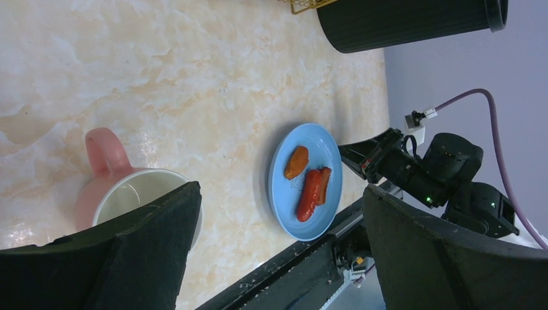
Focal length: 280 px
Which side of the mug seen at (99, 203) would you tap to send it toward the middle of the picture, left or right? Left.
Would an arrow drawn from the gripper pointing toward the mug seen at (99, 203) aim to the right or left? Left.
